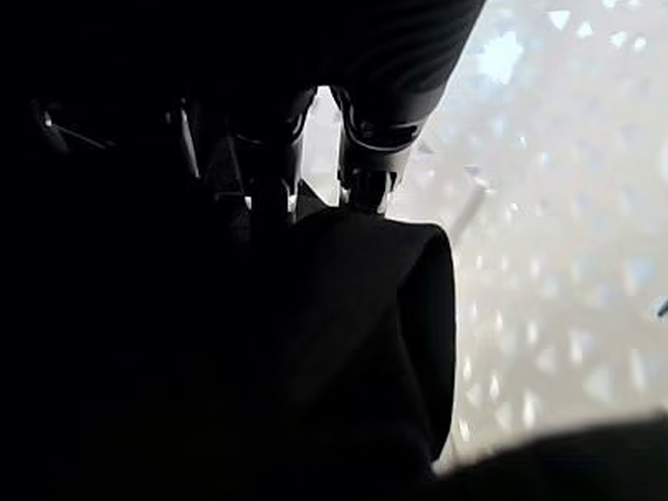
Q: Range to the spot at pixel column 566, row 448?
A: 3.3in.
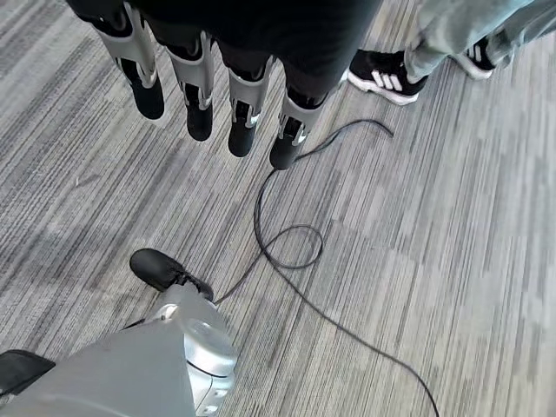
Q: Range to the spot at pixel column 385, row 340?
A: 27.5in.
